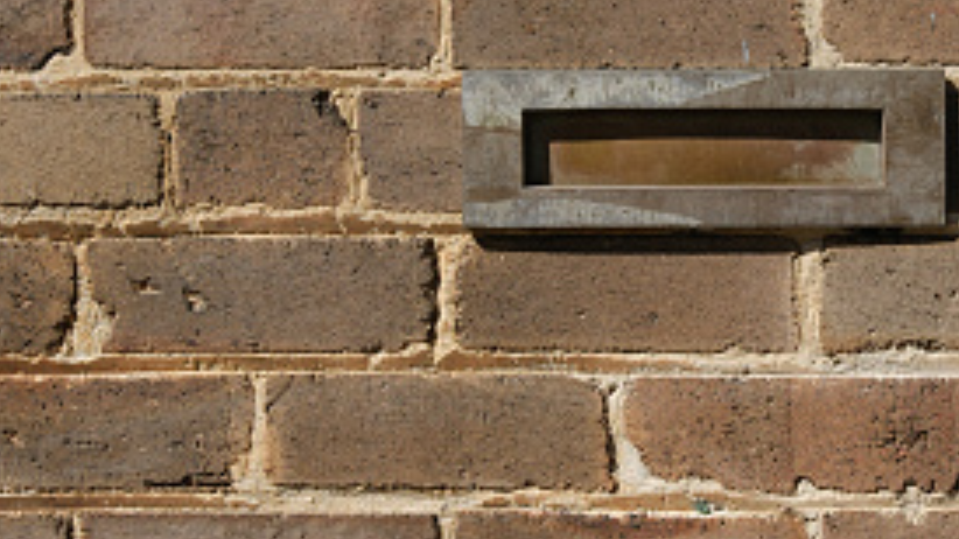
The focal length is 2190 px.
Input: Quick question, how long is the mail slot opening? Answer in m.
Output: Approximately 0.23 m
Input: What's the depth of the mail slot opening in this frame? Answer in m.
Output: Approximately 1.41 m
